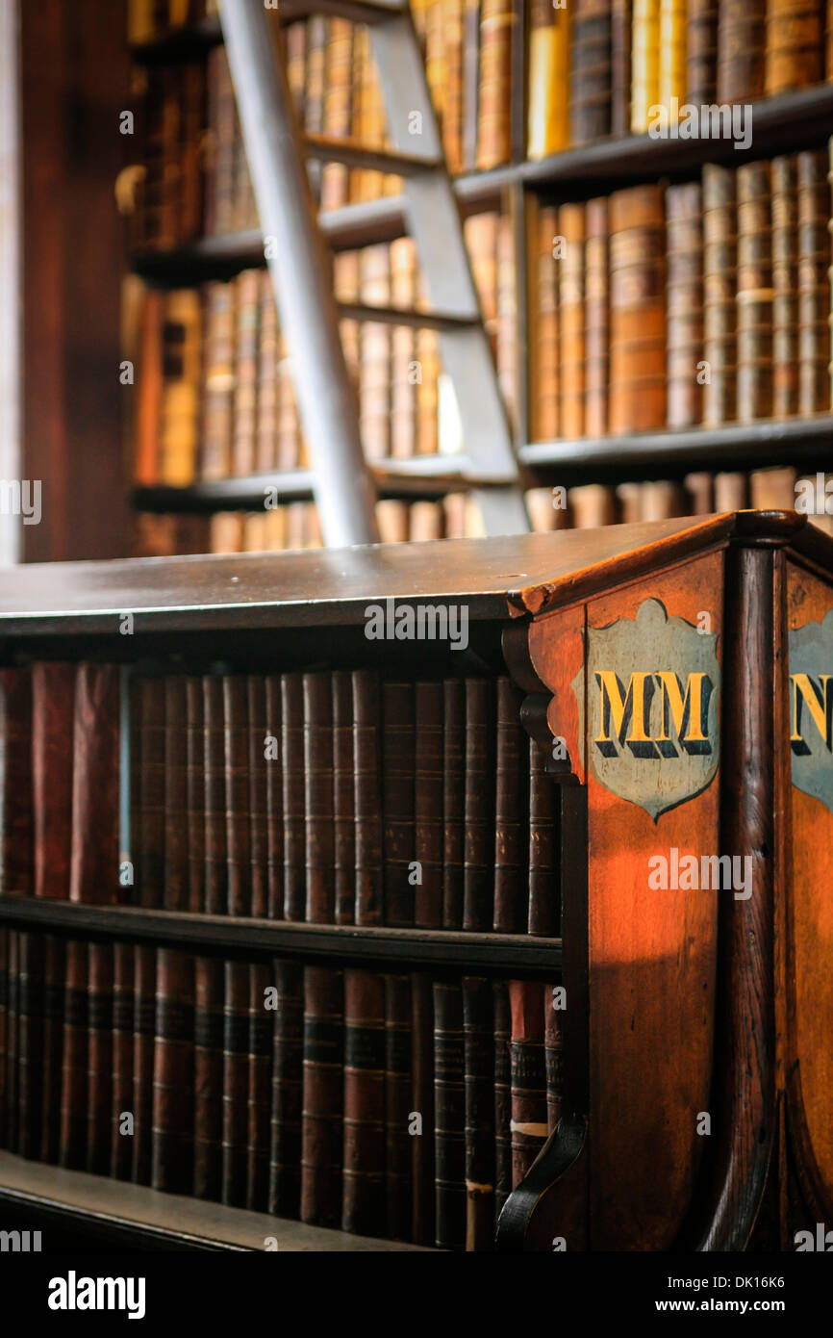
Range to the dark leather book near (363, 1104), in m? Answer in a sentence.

Seen from the camera, the dark leather book near (363, 1104) lies at a depth of 2.003 m.

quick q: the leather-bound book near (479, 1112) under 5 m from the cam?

yes

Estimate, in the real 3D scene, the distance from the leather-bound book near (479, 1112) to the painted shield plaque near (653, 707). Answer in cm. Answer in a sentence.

From the leather-bound book near (479, 1112) to the painted shield plaque near (653, 707) it is 39.1 cm.

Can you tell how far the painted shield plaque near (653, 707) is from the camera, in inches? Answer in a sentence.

Along the camera's viewing axis, the painted shield plaque near (653, 707) is 74.0 in out.

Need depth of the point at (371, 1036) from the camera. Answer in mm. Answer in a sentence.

The camera is separated from the point at (371, 1036) by 2010 mm.

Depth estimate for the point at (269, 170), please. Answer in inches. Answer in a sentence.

The point at (269, 170) has a depth from the camera of 100.0 in.

